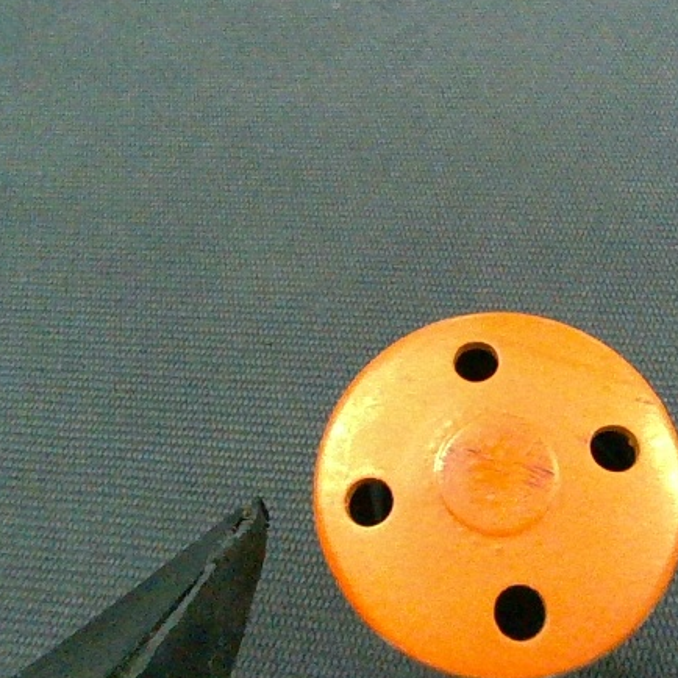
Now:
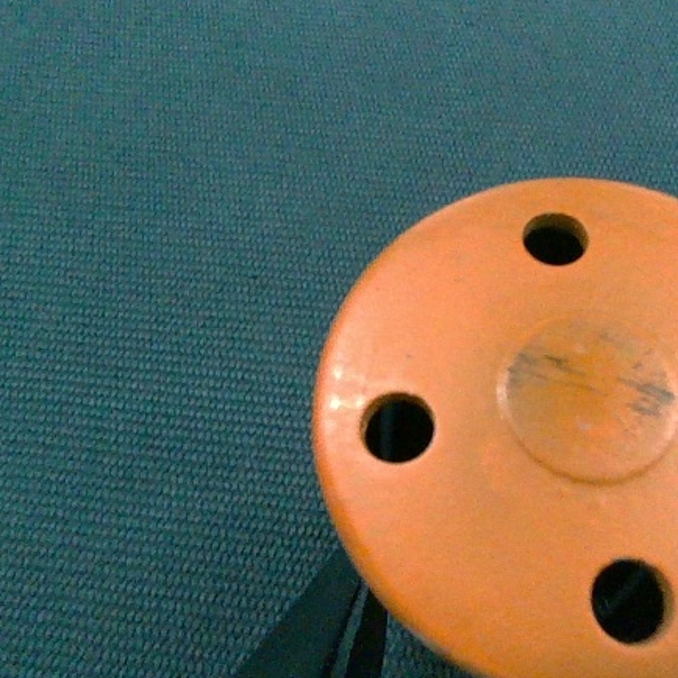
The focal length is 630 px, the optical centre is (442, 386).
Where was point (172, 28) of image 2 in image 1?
[196, 127]
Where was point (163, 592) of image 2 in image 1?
hidden
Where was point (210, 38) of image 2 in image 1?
[228, 134]
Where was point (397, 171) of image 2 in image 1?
[389, 244]
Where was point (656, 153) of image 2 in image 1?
[614, 216]
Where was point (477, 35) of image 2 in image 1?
[457, 117]
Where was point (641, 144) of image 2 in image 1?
[601, 208]
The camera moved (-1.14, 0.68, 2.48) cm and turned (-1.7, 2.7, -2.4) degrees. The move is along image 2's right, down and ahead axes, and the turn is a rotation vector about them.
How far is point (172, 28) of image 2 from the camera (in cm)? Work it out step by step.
Match in image 1: (196, 127)
Lens distortion: small
Corrected for the turn = (196, 127) rotated by (1.7, -2.7, 2.4) degrees = (170, 88)
Shift in y = 88 − 28 = 60 px
Pixels from centre = 88 − 386 = -298 px
Depth = (focal length × move down − pixels from centre × move ahead) / shift = (630 × 0.68 − (-298) × 2.48) / 60 = (428.4 − (-739.04)) / 60 = 1167.44 / 60 = 19.5 cm
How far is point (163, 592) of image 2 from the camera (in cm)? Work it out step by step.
Match in image 1: hidden, so can't triangulate
Depth by eye ≈ 12.0 cm
